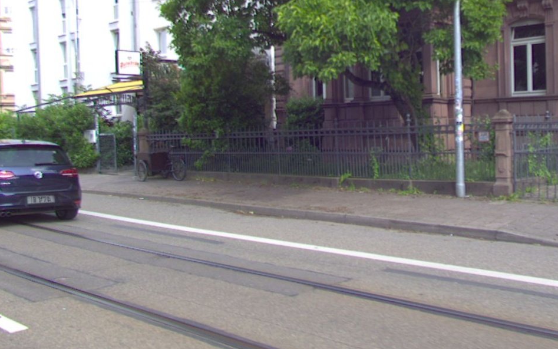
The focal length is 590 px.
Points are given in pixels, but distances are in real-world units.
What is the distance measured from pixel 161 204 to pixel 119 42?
67.2 feet

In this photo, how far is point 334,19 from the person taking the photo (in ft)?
34.9

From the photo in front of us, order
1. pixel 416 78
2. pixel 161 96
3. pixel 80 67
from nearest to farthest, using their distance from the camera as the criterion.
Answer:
pixel 416 78, pixel 161 96, pixel 80 67

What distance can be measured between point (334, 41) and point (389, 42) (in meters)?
1.87

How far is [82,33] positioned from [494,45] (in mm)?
29610

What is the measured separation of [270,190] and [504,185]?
668 cm

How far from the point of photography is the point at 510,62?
1693cm

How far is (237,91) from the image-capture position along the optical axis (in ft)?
56.5

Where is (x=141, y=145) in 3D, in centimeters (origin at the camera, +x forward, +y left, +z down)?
(2064, 448, -96)

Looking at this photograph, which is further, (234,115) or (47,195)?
(234,115)

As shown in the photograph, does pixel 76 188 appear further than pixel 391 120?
No

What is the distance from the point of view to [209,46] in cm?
1445

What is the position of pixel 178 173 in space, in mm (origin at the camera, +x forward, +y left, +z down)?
(18361, 2928, -68)

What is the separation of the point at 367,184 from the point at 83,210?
6157mm

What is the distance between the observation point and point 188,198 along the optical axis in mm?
15480

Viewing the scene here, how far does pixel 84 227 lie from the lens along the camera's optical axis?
35.1 feet

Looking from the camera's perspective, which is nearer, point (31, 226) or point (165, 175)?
point (31, 226)

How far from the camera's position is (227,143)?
692 inches

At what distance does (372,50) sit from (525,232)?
4.54m

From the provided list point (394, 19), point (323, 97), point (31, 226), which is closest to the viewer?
point (31, 226)

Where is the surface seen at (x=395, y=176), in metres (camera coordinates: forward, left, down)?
(13.43, -2.69, 0.06)

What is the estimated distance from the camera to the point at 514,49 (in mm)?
16831

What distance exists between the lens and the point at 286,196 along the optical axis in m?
14.7
